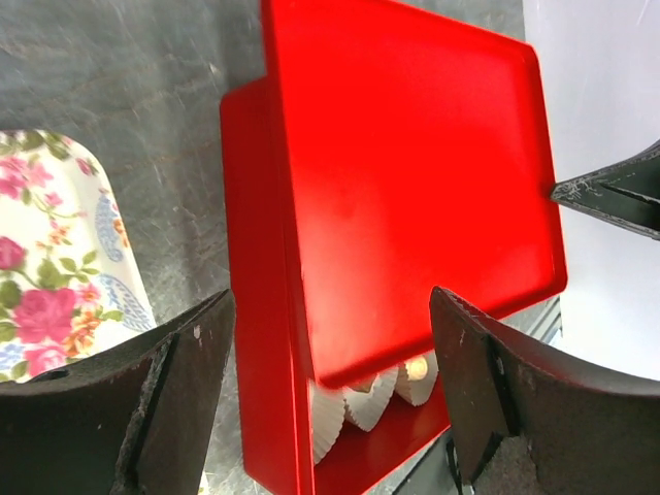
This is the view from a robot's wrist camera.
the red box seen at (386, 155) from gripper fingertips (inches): 4.5
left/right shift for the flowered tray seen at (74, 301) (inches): 4.6 left
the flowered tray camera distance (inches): 7.2
